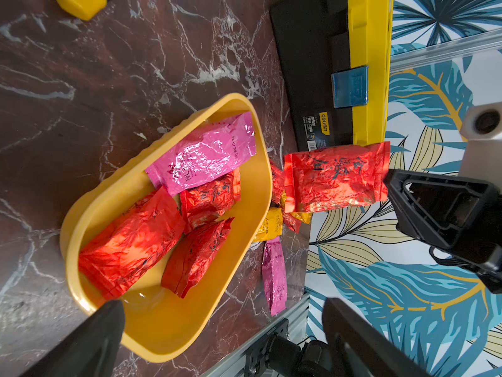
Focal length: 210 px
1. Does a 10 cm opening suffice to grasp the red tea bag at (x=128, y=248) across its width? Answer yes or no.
yes
